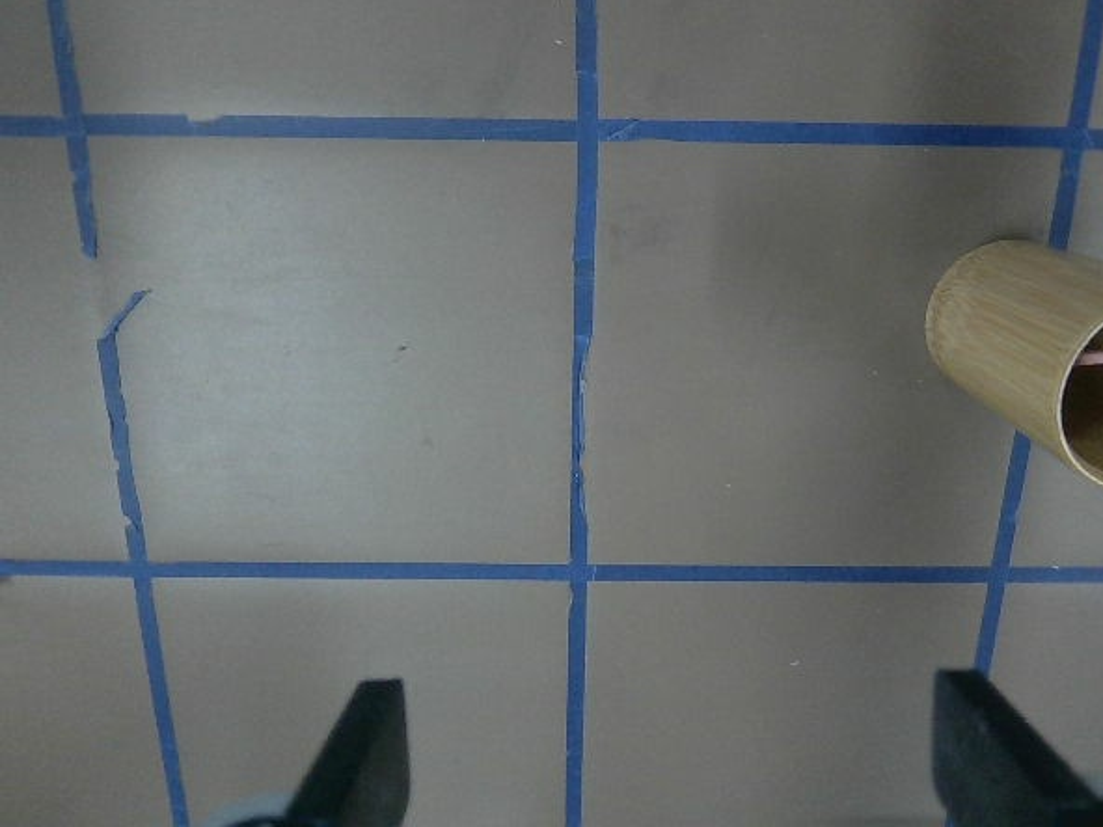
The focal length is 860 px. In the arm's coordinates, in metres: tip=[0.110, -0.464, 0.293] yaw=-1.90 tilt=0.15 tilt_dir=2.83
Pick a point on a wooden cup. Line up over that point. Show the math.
Wooden cup: pixel (1020, 306)
Where the gripper would land: (622, 356)
Gap right in the picture: about 0.165 m
Gap up in the picture: about 0.036 m
Picture right, in the arm's axes = (cos(yaw), sin(yaw)) = (cos(-1.90), sin(-1.90)) = (-0.323, -0.946)
Picture up, in the arm's axes = (-sin(yaw), cos(yaw)) = (0.946, -0.323)
Move = gap right * picture right + gap up * picture up = 0.165 * (-0.323, -0.946) + 0.036 * (0.946, -0.323) = (-0.019, -0.168) m
Target = tip + move = (0.110, -0.464) + (-0.019, -0.168) = (0.091, -0.632) m
Distance to move = sqrt((-0.019)^2 + (-0.168)^2) = 0.169 m
Already lined up (within 0.02 m)? 0.169 >= 0.02, so no
